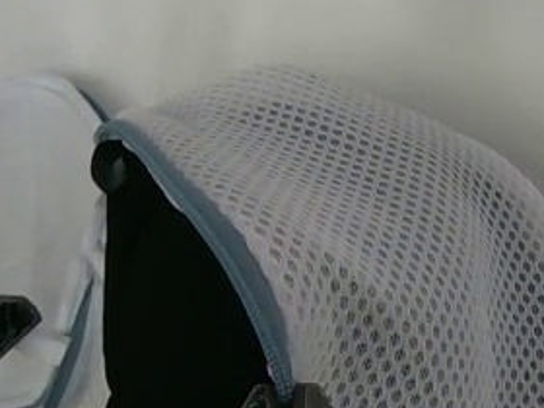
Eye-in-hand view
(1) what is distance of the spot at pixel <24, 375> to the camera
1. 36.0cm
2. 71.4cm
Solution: 1
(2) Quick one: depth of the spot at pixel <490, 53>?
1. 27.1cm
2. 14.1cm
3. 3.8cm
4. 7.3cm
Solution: 1
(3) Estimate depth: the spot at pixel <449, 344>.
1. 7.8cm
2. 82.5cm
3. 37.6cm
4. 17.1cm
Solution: 4
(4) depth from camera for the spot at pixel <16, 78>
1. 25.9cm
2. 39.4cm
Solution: 2
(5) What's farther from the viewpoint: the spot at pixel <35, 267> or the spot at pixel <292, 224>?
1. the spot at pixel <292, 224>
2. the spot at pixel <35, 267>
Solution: 2
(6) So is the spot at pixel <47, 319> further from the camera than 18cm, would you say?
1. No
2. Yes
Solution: 2
